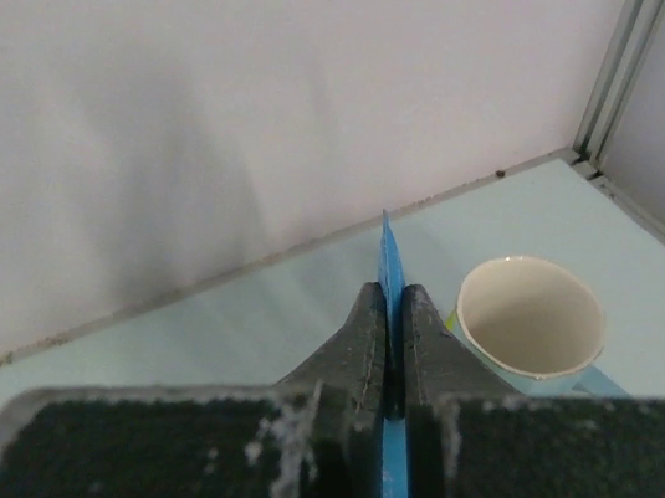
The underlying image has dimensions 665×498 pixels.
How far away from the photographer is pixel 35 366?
0.431m

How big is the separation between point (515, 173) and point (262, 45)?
34.1 cm

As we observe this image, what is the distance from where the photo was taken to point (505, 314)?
0.330 meters

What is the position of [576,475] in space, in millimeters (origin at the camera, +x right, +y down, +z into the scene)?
(14, 13, 30)

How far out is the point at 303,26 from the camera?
0.376 meters

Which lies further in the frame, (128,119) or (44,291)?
(44,291)

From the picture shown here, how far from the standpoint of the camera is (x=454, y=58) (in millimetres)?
452

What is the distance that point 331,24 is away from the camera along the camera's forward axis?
1.256 ft

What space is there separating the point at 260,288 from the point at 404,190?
174mm

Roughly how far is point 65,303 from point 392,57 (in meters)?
0.321

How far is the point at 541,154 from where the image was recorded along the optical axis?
60.3 centimetres

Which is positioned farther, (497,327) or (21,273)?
(21,273)

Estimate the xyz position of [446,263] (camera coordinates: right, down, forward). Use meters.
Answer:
(0.107, 0.014, 0.488)

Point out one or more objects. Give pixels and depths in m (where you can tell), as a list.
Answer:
- blue tube (388, 258)
- pale blue mug (527, 317): 0.325 m

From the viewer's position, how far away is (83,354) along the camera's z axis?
0.436 m

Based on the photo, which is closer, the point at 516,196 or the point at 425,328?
the point at 425,328

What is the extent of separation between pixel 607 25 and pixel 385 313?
0.530 meters

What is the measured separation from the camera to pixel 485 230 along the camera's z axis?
51.5 cm
